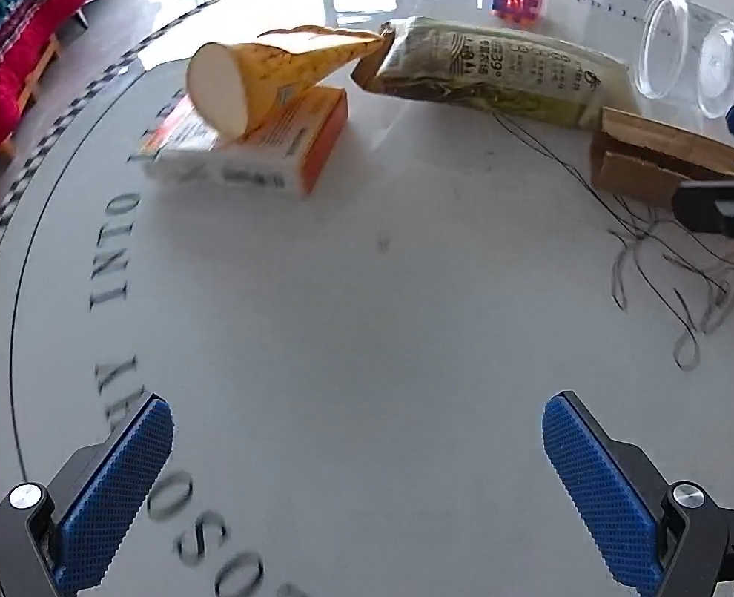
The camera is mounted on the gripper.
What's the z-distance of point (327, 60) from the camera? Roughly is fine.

21 cm.

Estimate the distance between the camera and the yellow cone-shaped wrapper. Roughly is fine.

20 cm.

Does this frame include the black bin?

Nope.

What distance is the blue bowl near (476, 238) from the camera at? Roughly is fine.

Not in view.

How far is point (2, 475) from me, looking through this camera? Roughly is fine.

16 cm.

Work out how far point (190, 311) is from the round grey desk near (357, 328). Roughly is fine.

8 cm.

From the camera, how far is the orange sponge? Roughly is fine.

Not visible.

